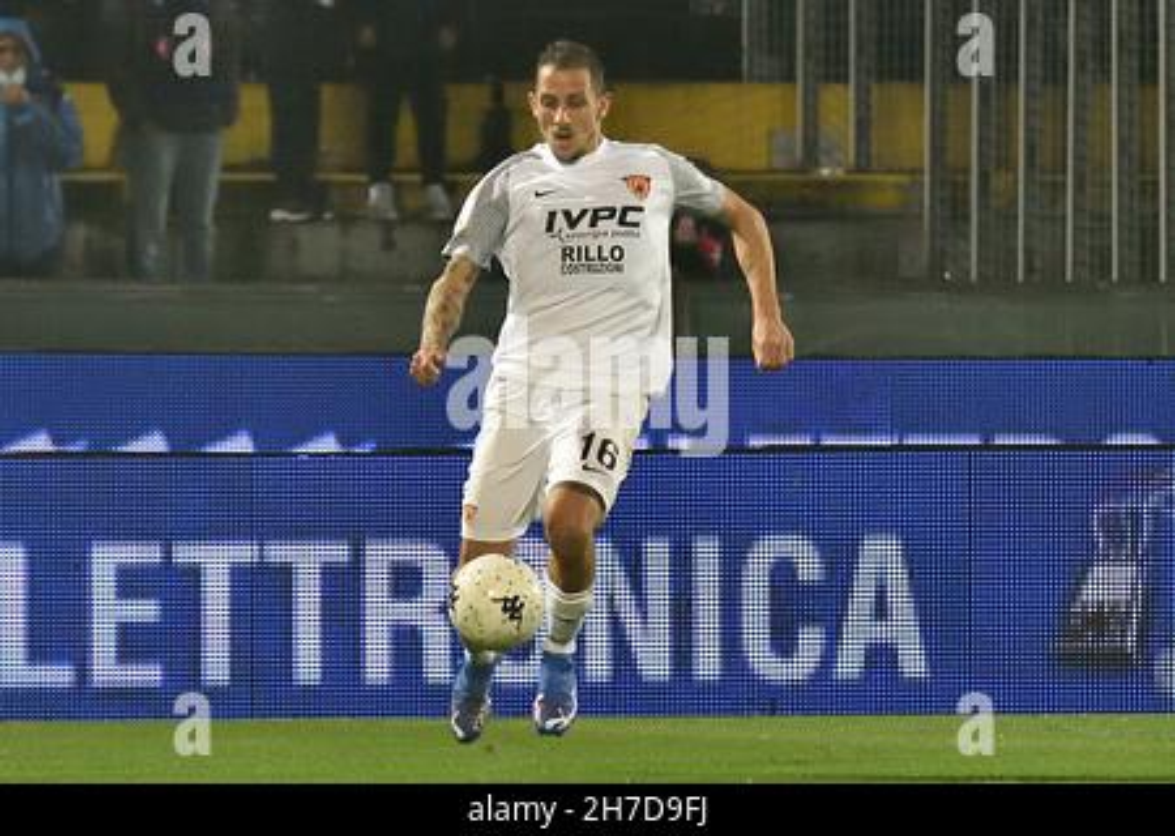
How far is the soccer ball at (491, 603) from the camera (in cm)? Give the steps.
Endpoints: (497, 554), (497, 653)
True span ~ 27.2 cm
Span in pixels = 653 - 554 = 99 px
Focal length ~ 3220 px
Distance = focal length * true span / span in pixels = 3220 * 27.2 / 99 = 884.7 cm
